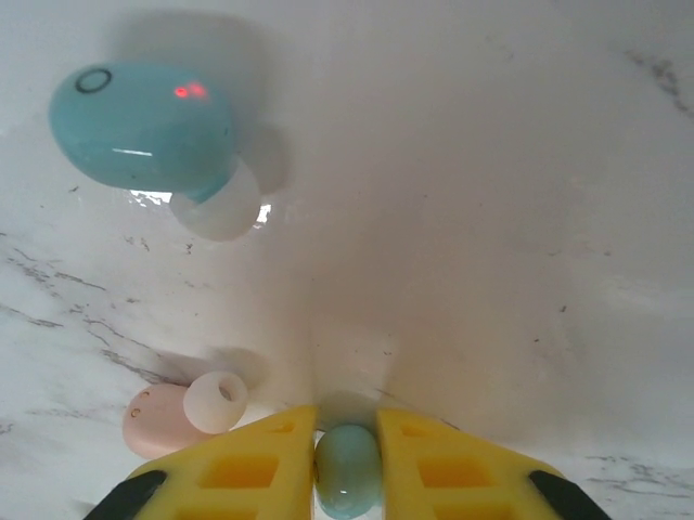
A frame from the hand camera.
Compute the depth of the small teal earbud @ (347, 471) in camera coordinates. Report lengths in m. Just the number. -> 0.083
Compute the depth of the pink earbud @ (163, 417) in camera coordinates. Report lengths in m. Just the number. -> 0.084
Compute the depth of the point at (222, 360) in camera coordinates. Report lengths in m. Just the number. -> 0.087
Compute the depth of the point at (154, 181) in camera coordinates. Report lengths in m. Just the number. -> 0.051
